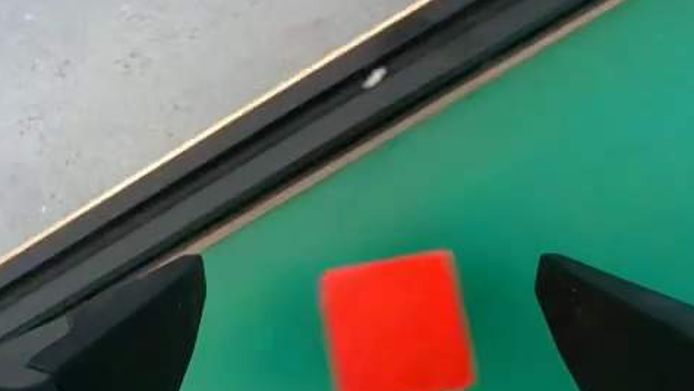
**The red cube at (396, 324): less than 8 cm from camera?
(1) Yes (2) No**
2

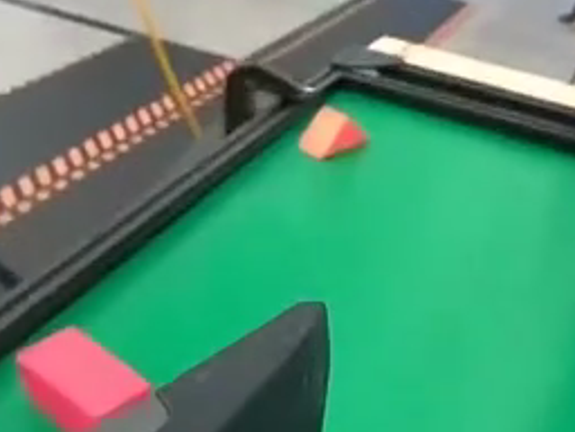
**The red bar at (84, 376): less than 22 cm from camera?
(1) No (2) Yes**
1

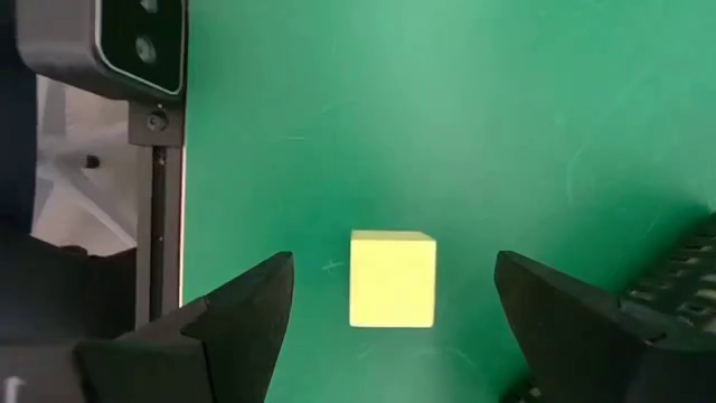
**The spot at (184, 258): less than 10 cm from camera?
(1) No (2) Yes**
1

